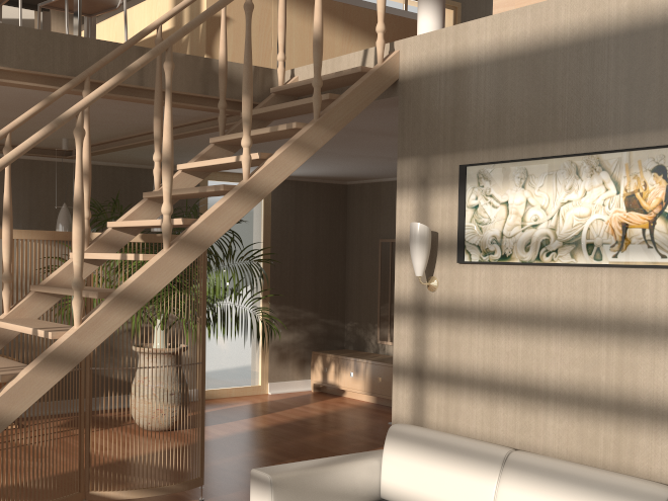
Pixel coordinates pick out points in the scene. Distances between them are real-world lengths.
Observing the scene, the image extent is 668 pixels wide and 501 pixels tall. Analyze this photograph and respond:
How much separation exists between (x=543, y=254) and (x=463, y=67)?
1070 mm

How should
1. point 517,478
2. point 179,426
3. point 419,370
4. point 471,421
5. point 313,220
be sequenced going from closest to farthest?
point 517,478, point 471,421, point 419,370, point 179,426, point 313,220

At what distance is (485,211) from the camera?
172 inches

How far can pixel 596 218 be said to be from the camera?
3870 millimetres

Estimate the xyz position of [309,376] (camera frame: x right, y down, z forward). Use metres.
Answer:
(-0.28, 1.43, 10.20)

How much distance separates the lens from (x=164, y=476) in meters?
6.08

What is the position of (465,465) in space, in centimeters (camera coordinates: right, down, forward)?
(56, 92, 382)

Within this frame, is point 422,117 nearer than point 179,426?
Yes

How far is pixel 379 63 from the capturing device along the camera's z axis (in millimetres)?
4842

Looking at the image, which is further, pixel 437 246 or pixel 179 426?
pixel 179 426

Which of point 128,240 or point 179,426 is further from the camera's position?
point 179,426

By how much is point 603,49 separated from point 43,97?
3378 millimetres

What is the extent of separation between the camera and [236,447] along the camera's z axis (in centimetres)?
704

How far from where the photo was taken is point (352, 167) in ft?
28.9

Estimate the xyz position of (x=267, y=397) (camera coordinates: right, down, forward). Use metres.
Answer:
(-0.72, 1.58, 9.61)

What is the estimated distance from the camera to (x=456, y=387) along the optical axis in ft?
14.8

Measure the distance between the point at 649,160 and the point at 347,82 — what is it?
1968 millimetres

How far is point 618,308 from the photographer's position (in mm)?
3788

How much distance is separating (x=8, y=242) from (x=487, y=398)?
2518 millimetres

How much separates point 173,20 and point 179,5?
1874 millimetres

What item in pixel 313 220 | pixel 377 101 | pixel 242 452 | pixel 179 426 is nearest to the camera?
pixel 377 101

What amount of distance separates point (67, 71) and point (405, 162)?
1.89 metres

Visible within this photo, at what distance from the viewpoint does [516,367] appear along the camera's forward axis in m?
4.21
